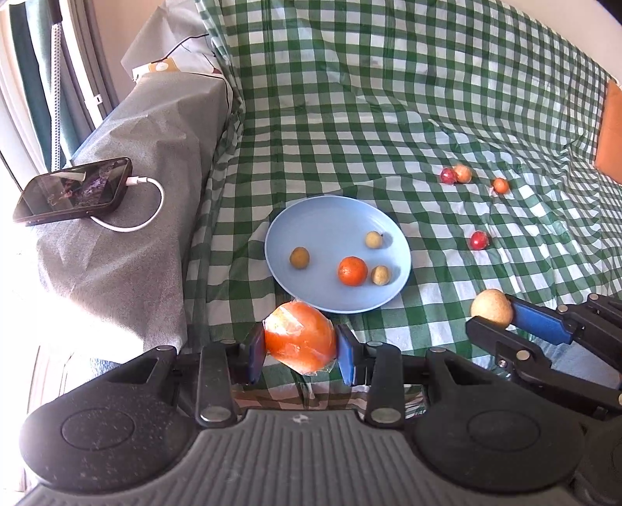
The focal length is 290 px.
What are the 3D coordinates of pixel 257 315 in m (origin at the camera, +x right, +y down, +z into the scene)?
(-0.055, 0.069, 0.343)

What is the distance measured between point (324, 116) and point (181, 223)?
18.35 inches

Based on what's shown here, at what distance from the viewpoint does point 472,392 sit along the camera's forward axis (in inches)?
2.43

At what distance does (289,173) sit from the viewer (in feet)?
1.68

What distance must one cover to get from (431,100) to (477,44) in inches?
9.75

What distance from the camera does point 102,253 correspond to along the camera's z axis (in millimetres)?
220

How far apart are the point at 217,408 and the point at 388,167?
0.56 metres

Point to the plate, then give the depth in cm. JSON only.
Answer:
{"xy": [400, 249], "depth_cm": 39.5}

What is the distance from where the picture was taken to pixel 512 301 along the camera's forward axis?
0.465 feet

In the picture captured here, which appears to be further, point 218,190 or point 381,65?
point 381,65

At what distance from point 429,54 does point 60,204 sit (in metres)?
0.82

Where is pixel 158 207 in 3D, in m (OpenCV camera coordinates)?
(-0.147, -0.053, 0.265)

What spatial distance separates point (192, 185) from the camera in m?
0.37

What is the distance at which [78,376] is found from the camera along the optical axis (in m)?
0.23

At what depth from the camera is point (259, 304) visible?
0.35 metres

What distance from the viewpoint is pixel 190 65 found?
0.50 metres

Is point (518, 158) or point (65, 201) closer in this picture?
point (65, 201)

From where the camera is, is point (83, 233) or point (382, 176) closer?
point (83, 233)
